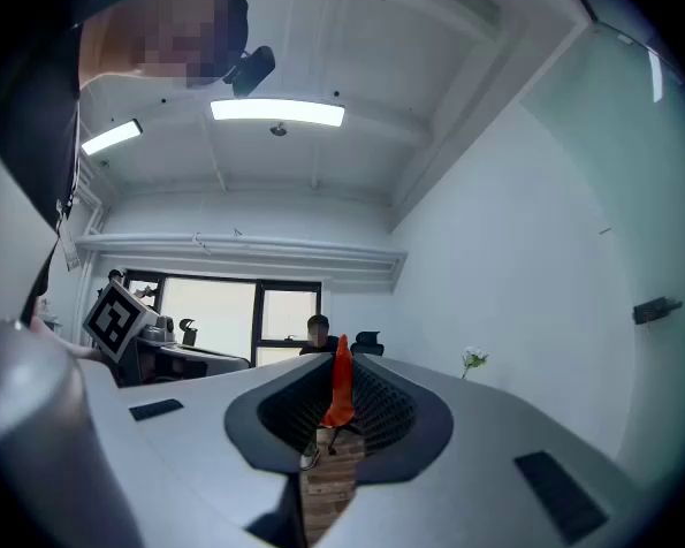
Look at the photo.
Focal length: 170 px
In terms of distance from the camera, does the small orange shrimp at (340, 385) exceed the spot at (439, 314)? no
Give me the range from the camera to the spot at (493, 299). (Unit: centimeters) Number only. 98
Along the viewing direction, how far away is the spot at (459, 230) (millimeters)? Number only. 1314
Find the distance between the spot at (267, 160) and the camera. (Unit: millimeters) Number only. 2117
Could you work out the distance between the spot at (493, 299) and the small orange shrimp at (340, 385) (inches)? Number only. 55
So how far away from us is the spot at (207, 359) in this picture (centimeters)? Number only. 16
